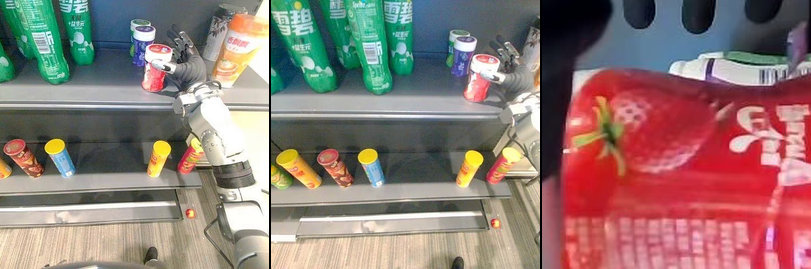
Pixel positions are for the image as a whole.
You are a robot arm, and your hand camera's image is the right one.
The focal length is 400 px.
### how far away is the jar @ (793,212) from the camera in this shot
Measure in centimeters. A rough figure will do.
Estimated at 8 cm.

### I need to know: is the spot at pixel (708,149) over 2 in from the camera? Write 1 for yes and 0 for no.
1

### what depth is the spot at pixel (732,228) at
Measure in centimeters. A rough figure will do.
Approximately 9 cm.

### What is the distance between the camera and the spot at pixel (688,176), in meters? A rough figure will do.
I'd estimate 0.09 m.

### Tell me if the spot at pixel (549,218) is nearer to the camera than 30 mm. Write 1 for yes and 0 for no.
0

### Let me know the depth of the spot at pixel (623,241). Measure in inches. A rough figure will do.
The camera is 4 in from the spot at pixel (623,241).

